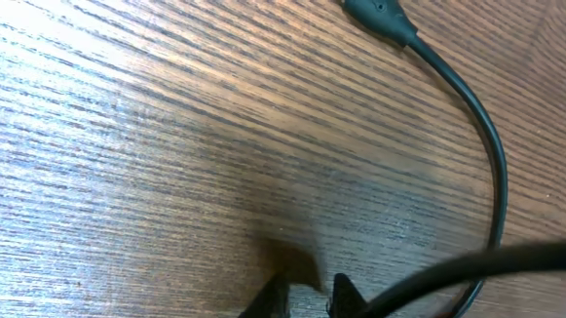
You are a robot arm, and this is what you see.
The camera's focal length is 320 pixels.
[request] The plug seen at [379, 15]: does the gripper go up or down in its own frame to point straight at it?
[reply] Shift up.
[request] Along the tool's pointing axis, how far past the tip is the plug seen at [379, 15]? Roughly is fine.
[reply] About 3 cm, forward only.
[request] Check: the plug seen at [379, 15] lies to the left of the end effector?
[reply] no
